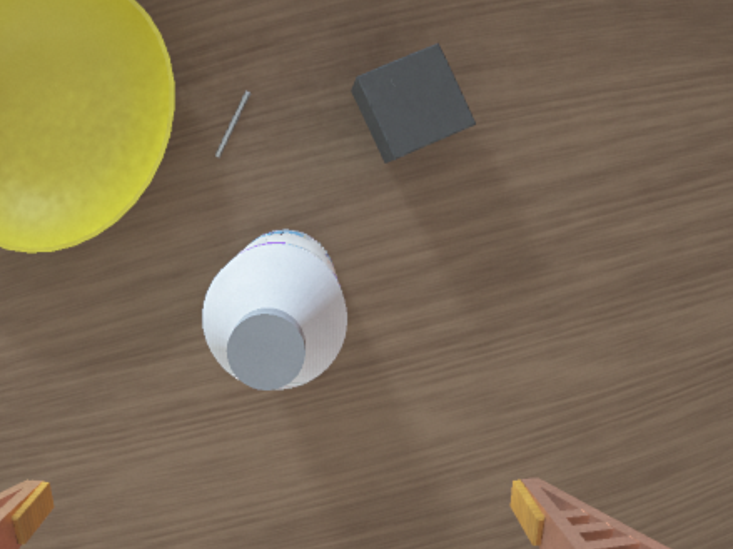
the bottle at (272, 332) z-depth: 23.6 centimetres
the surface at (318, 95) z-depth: 42.4 centimetres
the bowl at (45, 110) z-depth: 40.3 centimetres
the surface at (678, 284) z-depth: 46.6 centimetres
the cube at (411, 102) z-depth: 37.5 centimetres
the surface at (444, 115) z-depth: 37.8 centimetres
